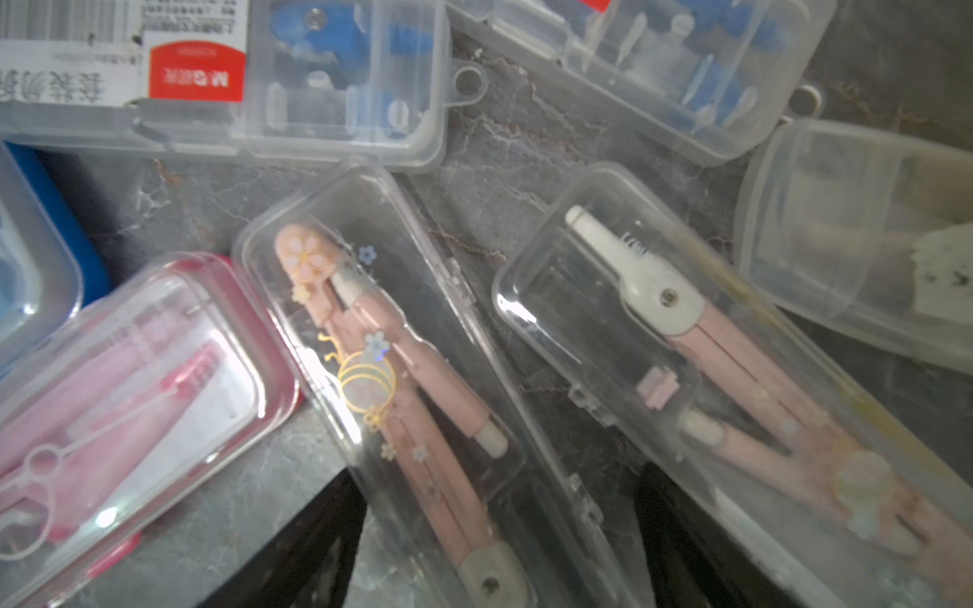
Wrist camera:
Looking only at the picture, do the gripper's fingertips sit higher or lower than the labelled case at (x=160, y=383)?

lower

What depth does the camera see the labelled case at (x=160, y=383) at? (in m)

0.086 meters

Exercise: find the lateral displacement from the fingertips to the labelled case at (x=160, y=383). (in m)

left: 0.084 meters

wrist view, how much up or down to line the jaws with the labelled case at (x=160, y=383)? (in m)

up: 0.031 meters

